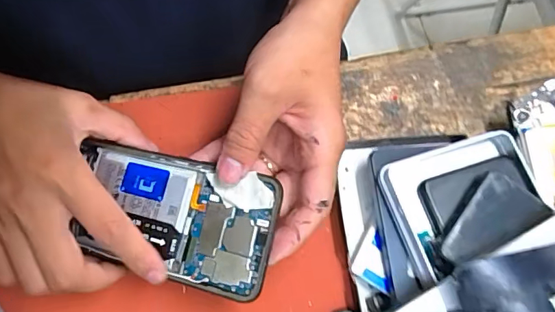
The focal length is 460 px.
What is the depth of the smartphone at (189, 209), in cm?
29.8
